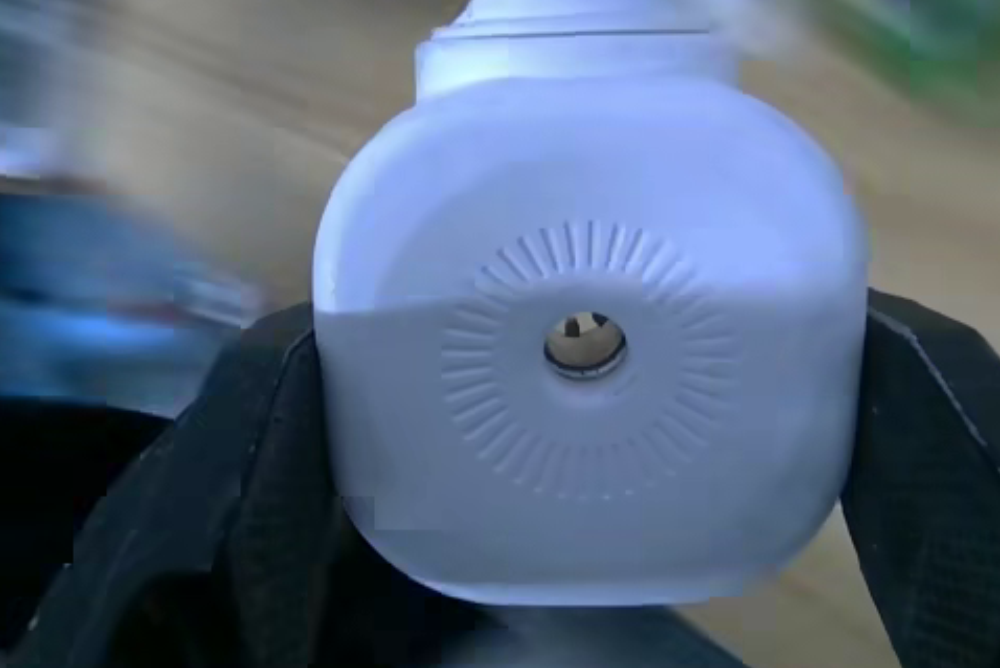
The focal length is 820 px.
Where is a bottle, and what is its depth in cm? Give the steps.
Location: (588, 264)
Edge pixels: (314, 255), (865, 255)
Span in pixels = 865 − 314 = 551 px
Actual span ≈ 5.5 cm
Distance = focal length × actual span ÷ span in pixels = 820 × 5.5 ÷ 551 = 8.2 cm
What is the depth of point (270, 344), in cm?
8.2
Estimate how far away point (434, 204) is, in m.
0.079
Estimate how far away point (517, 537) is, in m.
0.087
